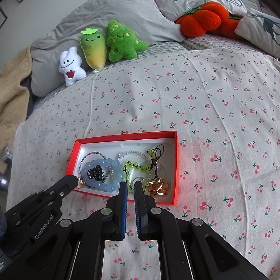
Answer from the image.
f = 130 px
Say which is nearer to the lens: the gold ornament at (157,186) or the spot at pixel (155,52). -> The gold ornament at (157,186).
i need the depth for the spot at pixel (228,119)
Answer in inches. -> Approx. 8.5 inches.
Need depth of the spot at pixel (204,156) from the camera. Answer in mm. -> Approx. 193 millimeters.
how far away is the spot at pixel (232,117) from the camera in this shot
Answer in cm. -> Approx. 21.3 centimeters.
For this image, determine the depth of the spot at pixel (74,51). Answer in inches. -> Approx. 17.8 inches.
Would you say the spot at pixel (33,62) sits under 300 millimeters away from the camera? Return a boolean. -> False
